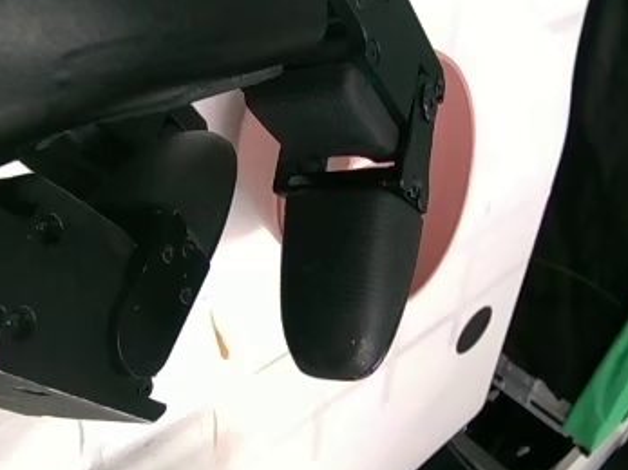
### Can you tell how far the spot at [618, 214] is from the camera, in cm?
97.7 cm, roughly.

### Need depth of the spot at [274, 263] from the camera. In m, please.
0.440 m, roughly.

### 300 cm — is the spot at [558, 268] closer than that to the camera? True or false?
True

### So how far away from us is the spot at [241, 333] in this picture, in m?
Depth: 0.453 m.

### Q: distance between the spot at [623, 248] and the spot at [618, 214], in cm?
Looks like 5.2 cm.

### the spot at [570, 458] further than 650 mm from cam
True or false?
True

